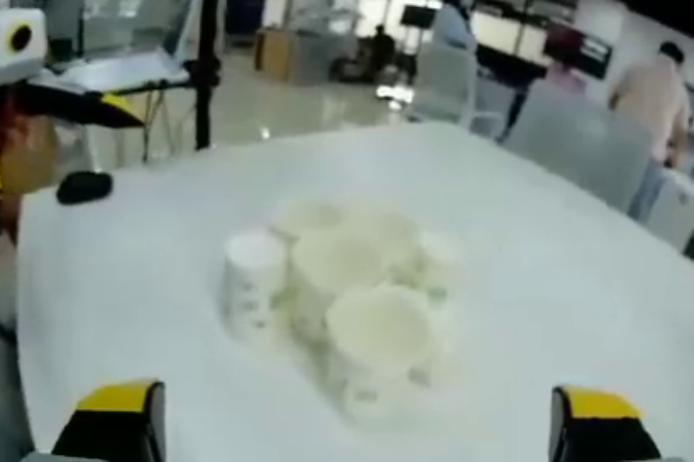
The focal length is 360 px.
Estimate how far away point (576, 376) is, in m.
0.318
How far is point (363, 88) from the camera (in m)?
5.253
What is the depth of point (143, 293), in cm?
31.8
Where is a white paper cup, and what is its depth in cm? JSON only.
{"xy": [332, 263], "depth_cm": 28.8}
